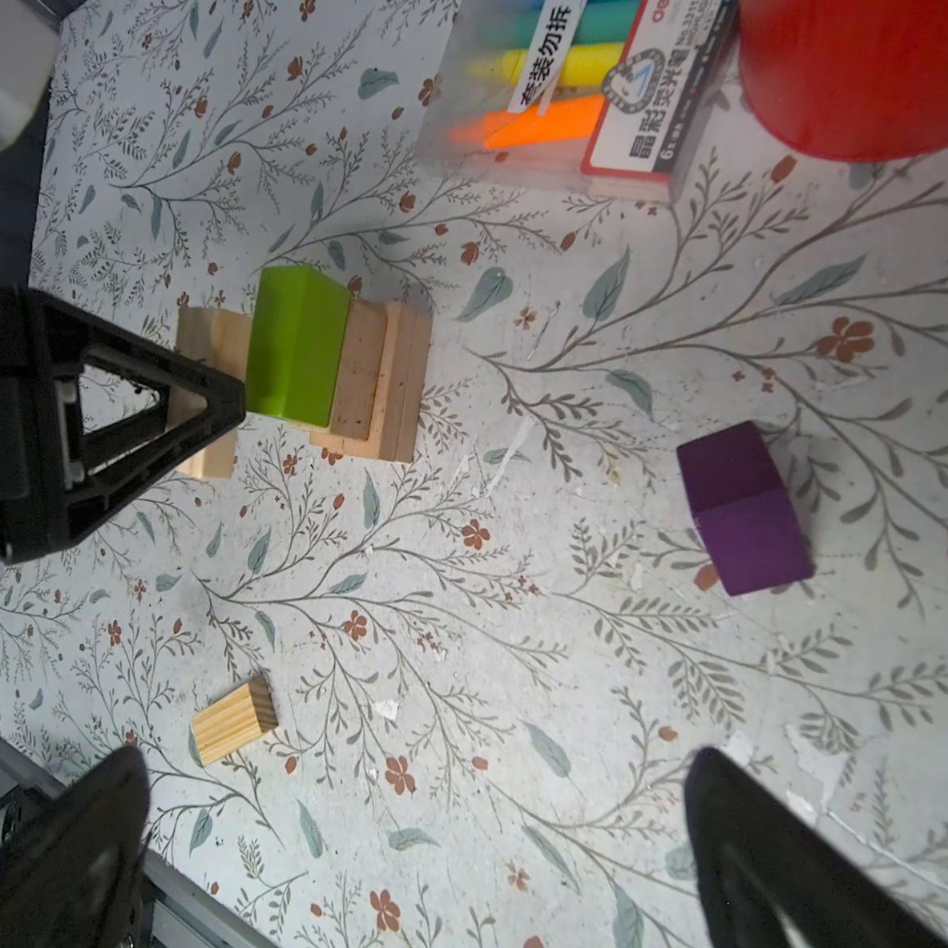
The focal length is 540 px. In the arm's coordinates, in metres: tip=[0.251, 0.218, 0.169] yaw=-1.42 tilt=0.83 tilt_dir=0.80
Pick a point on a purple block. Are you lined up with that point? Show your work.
Purple block: pixel (736, 495)
Where the gripper would land if lowered vertically: (622, 652)
Offset right in the image ≈ 0.048 m
Offset up in the image ≈ 0.055 m
Image right, in the arm's axes = (cos(yaw), sin(yaw)) = (cos(-1.42), sin(-1.42)) = (0.150, -0.989)
Image up, in the arm's axes = (-sin(yaw), cos(yaw)) = (0.989, 0.150)
Move = offset right × image right + offset up × image up = 0.048 × (0.150, -0.989) + 0.055 × (0.989, 0.150) = (0.062, -0.039) m
Target = tip + move = (0.251, 0.218) + (0.062, -0.039) = (0.313, 0.179) m
Length of the move = √(0.062² + (-0.039)²) = 0.073 m
Lined up (within 0.02 m)? 0.073 ≥ 0.02, so no
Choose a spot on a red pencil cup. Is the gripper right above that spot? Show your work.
Red pencil cup: pixel (870, 82)
Where the gripper would land if lowered vertically: (622, 652)
Offset right in the image ≈ 0.095 m
Offset up in the image ≈ 0.170 m
Image right, in the arm's axes = (cos(yaw), sin(yaw)) = (cos(-1.42), sin(-1.42)) = (0.150, -0.989)
Image up, in the arm's axes = (-sin(yaw), cos(yaw)) = (0.989, 0.150)
Move = offset right × image right + offset up × image up = 0.095 × (0.150, -0.989) + 0.170 × (0.989, 0.150) = (0.182, -0.068) m
Target = tip + move = (0.251, 0.218) + (0.182, -0.068) = (0.433, 0.150) m
Length of the move = √(0.182² + (-0.068)²) = 0.194 m
Lined up (within 0.02 m)? 0.194 ≥ 0.02, so no
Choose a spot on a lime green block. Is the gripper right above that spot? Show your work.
Lime green block: pixel (304, 302)
Where the gripper would land if lowered vertically: (622, 652)
Offset right in the image ≈ -0.098 m
Offset up in the image ≈ 0.135 m
Image right, in the arm's axes = (cos(yaw), sin(yaw)) = (cos(-1.42), sin(-1.42)) = (0.150, -0.989)
Image up, in the arm's axes = (-sin(yaw), cos(yaw)) = (0.989, 0.150)
Move = offset right × image right + offset up × image up = -0.098 × (0.150, -0.989) + 0.135 × (0.989, 0.150) = (0.119, 0.117) m
Target = tip + move = (0.251, 0.218) + (0.119, 0.117) = (0.370, 0.335) m
Length of the move = √(0.119² + 0.117²) = 0.167 m
Lined up (within 0.02 m)? 0.167 ≥ 0.02, so no
